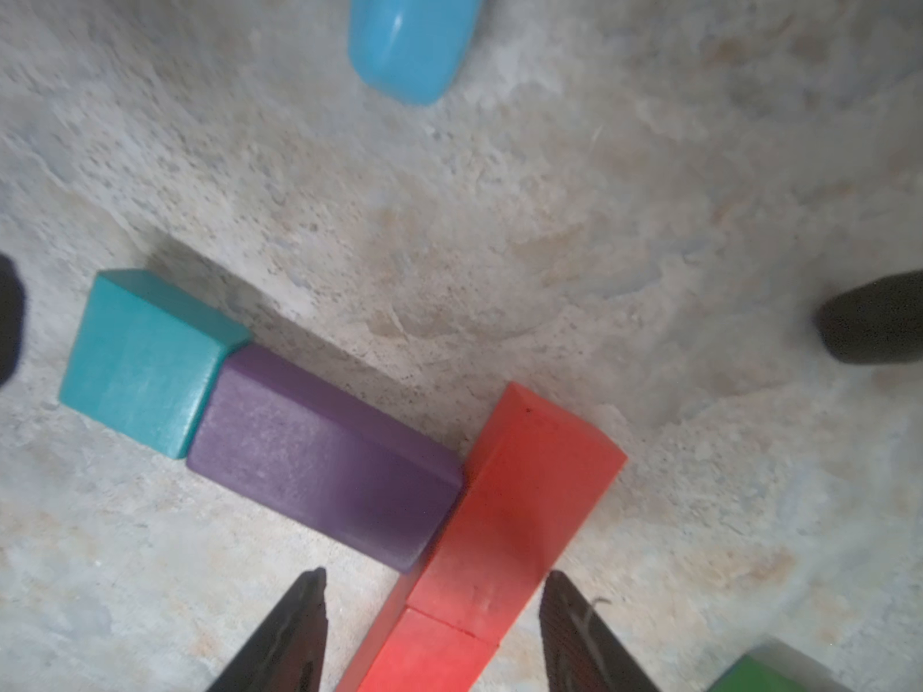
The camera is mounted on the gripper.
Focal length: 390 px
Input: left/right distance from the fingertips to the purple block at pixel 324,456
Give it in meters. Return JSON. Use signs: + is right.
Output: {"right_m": -0.026}
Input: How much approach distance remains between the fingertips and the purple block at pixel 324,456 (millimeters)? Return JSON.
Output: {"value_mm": 10}
